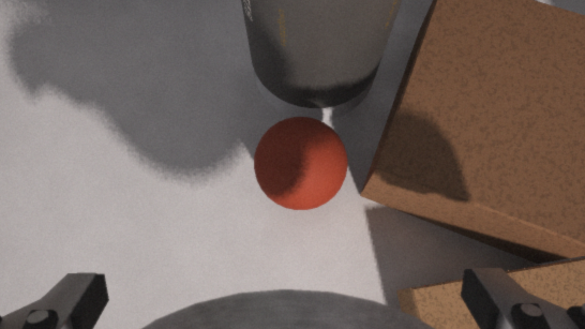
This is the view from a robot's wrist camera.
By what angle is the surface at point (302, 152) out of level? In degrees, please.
7 degrees
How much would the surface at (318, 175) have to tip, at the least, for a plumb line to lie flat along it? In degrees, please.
52 degrees
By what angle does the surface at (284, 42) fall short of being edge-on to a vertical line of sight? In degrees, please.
0 degrees
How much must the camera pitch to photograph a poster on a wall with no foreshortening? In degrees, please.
72 degrees
